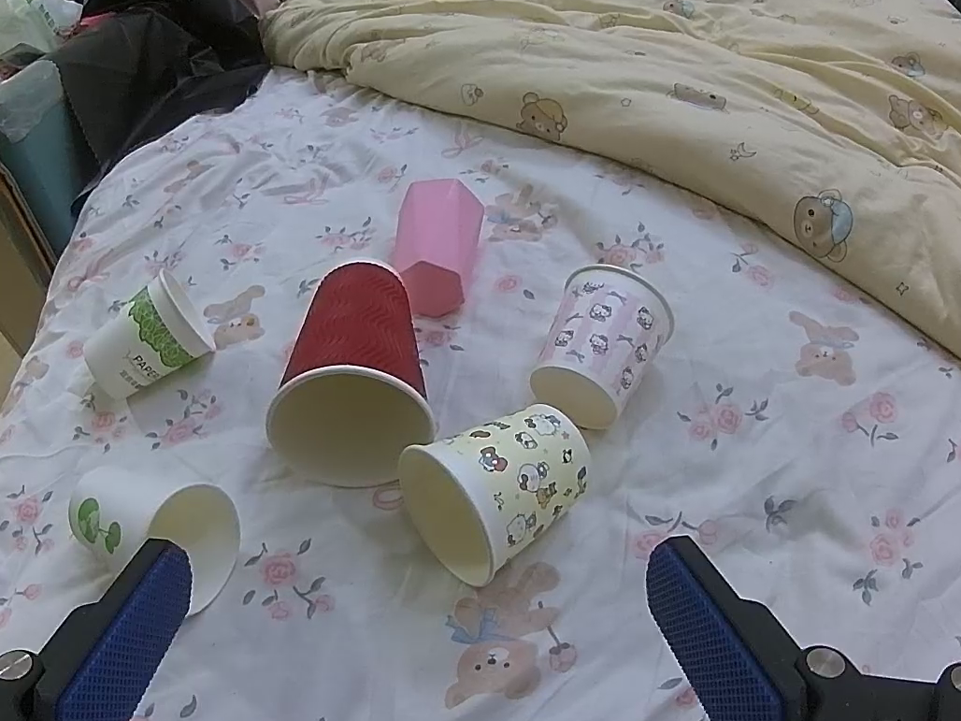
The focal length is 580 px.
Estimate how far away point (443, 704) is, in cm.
22.2
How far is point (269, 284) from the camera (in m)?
0.459
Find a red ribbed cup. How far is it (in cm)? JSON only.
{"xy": [353, 378], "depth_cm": 27.0}
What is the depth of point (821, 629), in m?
0.200
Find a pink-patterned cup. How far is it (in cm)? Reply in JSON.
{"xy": [606, 340], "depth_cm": 29.0}
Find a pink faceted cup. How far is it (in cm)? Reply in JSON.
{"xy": [437, 247], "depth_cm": 38.6}
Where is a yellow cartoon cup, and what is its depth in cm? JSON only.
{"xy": [498, 490], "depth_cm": 23.3}
